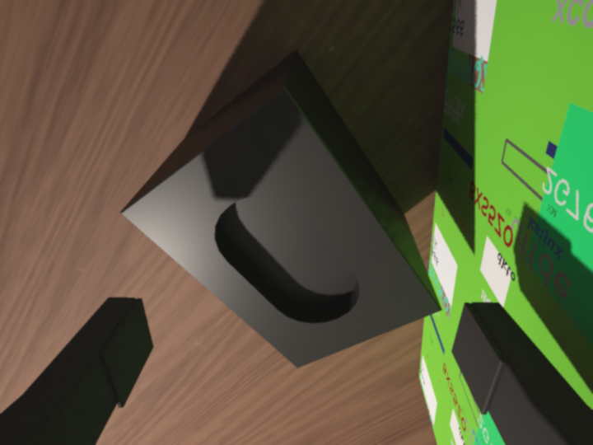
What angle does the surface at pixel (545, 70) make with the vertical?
0°
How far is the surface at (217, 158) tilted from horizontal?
0°
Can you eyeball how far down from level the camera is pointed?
56°
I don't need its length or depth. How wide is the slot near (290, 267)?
3.1 centimeters
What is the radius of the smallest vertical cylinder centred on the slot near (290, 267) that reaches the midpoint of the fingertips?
0.5 centimeters
